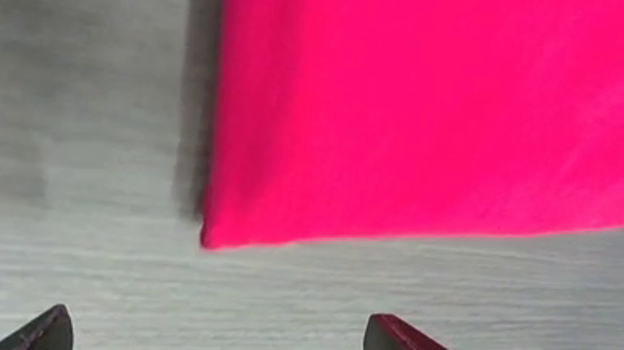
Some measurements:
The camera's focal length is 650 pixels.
With the gripper as reference, the pink-red cloth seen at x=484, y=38 sits to the right.
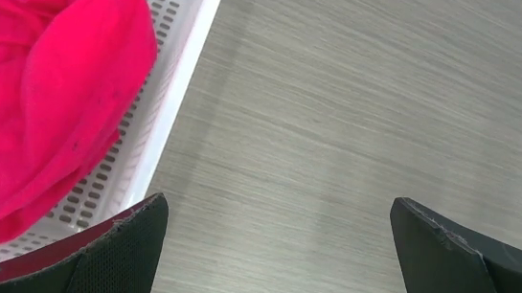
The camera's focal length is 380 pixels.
With the gripper as reference, the pink-red cloth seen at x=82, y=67 sits to the left.
